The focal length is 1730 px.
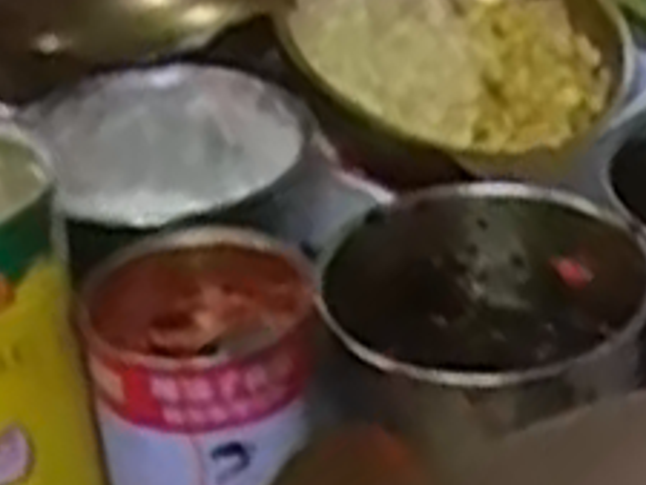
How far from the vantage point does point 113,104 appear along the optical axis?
886mm

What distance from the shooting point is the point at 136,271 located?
768 mm

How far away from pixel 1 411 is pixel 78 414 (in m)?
0.03

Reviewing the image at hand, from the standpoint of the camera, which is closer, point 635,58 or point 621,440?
point 621,440

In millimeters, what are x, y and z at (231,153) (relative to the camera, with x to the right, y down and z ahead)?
(-48, -47, 929)

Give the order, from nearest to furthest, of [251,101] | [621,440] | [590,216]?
[621,440], [590,216], [251,101]

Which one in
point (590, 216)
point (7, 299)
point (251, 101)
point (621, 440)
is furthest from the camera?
point (251, 101)

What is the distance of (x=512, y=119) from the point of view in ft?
3.07

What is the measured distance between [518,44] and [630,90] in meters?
0.07

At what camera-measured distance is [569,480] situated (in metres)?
0.59

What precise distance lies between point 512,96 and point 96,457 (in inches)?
12.78

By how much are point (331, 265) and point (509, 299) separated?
0.339 feet

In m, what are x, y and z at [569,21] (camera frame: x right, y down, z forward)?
(0.142, -0.127, 0.988)

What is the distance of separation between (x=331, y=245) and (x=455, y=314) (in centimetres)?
6.8

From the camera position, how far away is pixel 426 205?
0.81 metres

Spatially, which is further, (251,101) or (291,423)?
(251,101)

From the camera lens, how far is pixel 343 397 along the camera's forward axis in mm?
733

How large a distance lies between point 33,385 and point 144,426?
0.163 ft

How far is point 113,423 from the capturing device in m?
0.73

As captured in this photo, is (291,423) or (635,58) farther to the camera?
(635,58)

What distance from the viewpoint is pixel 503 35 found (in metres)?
0.96

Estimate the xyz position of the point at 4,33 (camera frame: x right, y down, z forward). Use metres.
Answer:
(-0.185, -0.123, 1.042)

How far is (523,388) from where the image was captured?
0.72 meters
